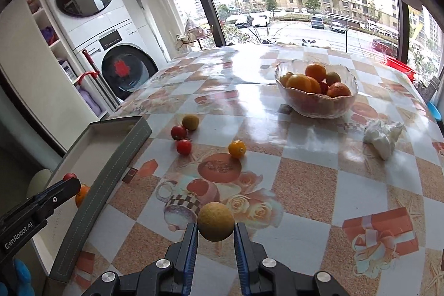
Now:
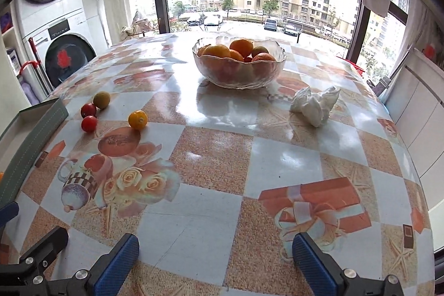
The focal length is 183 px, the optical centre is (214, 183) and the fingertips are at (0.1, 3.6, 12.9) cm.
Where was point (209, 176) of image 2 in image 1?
[305, 206]
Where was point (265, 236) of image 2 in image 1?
[344, 257]
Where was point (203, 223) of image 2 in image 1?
[301, 246]
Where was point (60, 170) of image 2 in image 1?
[157, 190]
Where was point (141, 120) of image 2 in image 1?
[241, 150]
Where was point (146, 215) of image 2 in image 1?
[256, 238]
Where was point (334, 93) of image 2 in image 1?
[399, 127]
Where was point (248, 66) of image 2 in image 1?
[330, 101]
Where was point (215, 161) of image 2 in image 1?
[309, 193]
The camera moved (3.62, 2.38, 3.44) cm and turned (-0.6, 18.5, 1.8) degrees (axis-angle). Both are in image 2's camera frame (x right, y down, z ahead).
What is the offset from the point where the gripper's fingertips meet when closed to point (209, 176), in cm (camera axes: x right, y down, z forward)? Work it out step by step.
In image 1: (305, 206)
Lens distortion: too large to triangulate
Depth ~ 14.0 cm
Right of the camera = (x - centre x) * depth / focal length = (209 - 214) * 14.0 / 183 = -0.4 cm
Down from the camera = (y - centre y) * depth / focal length = (176 - 183) * 14.0 / 183 = -0.5 cm
From the fingertips = (right, down, depth) - fingertips = (-0.4, -0.5, 14.0) - (0.1, 3.6, 12.9) = (-0.5, -4.1, 1.1) cm
Between the fingers? no
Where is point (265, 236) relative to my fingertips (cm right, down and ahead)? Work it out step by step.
In image 1: (344, 257)
Lens distortion: too large to triangulate
Depth ~ 11.5 cm
Right of the camera ~ 3.4 cm
Down from the camera ~ 3.6 cm
From the fingertips = (right, down, depth) - fingertips = (3.4, 3.6, 11.5) - (0.1, 3.6, 12.9) = (3.3, 0.0, -1.4) cm
Between the fingers? maybe
